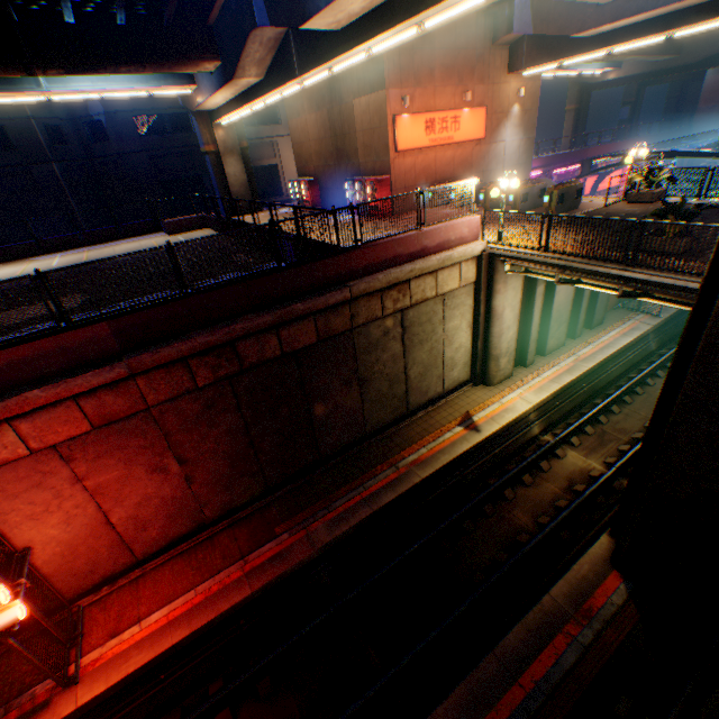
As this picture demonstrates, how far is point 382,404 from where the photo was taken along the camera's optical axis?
44.9ft

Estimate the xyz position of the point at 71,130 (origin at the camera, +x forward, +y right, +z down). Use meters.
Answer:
(31.02, -24.86, -19.72)

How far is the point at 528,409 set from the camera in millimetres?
14602

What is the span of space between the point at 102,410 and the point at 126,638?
579cm

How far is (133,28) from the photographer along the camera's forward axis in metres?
14.5

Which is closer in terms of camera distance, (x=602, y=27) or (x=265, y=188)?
(x=602, y=27)

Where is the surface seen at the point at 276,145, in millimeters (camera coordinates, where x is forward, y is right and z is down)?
(38500, -8843, -22920)

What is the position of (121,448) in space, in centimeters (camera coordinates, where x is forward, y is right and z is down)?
(900, -595, 224)

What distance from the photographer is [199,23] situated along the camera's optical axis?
15.6 metres

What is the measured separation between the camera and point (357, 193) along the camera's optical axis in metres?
21.2

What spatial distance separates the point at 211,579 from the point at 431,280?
449 inches

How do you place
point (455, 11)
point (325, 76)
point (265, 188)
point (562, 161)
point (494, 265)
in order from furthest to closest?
point (265, 188) → point (562, 161) → point (325, 76) → point (494, 265) → point (455, 11)

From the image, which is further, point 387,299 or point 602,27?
point 602,27

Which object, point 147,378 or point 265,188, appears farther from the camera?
point 265,188

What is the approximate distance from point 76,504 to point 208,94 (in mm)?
20915

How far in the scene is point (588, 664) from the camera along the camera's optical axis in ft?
24.6

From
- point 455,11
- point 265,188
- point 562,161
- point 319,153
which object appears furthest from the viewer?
point 265,188

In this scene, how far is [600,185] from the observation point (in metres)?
37.6

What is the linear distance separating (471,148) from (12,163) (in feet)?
114

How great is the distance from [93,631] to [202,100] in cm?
2477

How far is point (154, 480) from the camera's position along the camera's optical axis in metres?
9.78

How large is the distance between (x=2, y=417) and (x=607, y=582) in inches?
552

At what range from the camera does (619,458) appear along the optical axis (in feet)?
43.8
